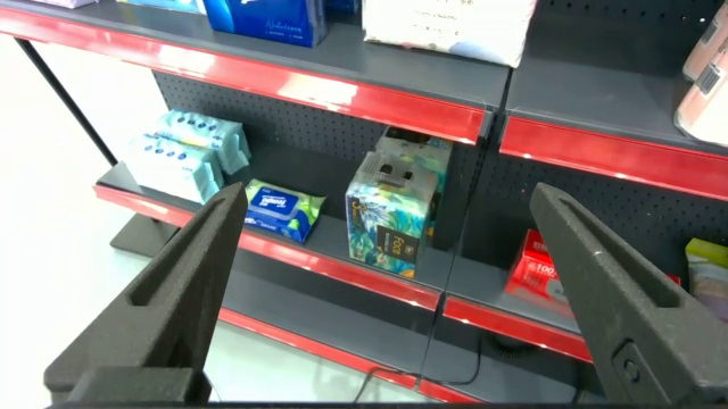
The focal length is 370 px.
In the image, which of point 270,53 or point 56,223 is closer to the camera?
point 270,53

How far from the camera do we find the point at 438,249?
766 mm

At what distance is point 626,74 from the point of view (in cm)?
45.0

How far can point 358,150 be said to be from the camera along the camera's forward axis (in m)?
0.891

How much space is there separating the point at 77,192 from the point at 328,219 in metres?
1.390

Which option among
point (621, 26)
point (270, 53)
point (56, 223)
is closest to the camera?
point (270, 53)

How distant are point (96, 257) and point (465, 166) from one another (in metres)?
1.346

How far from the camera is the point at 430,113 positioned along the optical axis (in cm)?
41.8

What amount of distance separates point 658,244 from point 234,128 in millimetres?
938

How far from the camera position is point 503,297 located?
2.271 feet

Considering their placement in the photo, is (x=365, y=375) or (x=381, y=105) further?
(x=365, y=375)

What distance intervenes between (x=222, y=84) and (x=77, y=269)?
4.034ft

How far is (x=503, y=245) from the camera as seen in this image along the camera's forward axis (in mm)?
764

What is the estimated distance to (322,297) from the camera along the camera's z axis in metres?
1.072

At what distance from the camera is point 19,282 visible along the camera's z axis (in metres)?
1.277

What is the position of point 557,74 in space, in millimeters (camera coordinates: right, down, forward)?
(234, -166, 447)

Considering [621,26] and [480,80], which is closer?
[480,80]

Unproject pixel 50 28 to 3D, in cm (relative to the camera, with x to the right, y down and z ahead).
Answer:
(-47.2, -27.4, 55.1)

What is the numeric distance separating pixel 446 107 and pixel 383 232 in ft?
0.911

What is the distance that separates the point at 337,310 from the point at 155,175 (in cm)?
57.7

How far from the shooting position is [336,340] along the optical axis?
999mm

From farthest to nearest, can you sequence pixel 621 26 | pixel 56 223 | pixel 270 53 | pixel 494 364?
1. pixel 56 223
2. pixel 494 364
3. pixel 621 26
4. pixel 270 53

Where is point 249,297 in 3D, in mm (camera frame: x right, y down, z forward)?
(-332, 249, 1068)
